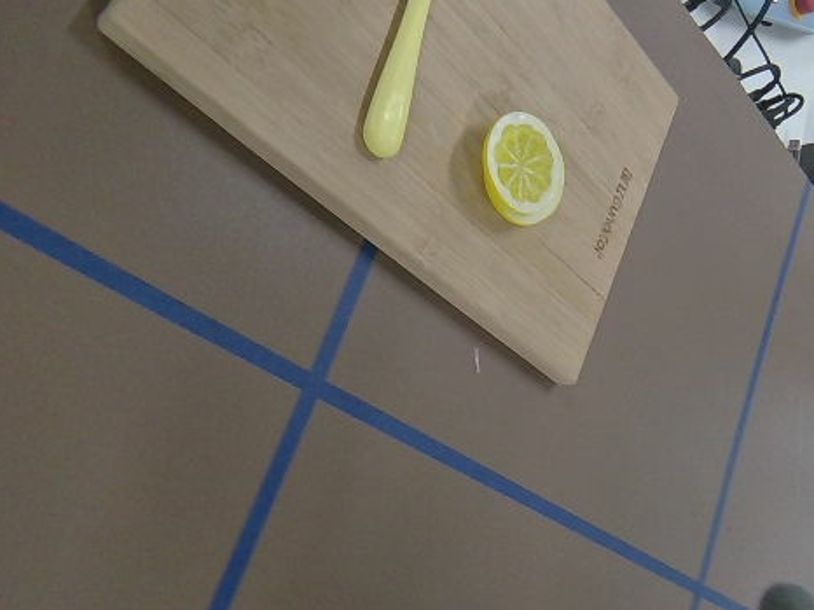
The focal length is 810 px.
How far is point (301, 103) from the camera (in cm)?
39.0
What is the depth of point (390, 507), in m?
0.447
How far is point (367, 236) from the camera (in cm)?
42.8
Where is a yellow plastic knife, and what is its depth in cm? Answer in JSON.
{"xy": [386, 117], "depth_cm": 41.5}
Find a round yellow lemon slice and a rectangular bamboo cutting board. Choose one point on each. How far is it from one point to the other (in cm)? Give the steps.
Round yellow lemon slice: at (523, 163), depth ≈ 46.7 cm
Rectangular bamboo cutting board: at (268, 23), depth ≈ 37.8 cm
Gap in the image plane ≈ 12.9 cm
Depth gap = 46.7 - 37.8 = 8.9 cm
Distance = √(gap in the image plane² + depth gap²) = √(12.9² + 8.9²) = 15.7 cm
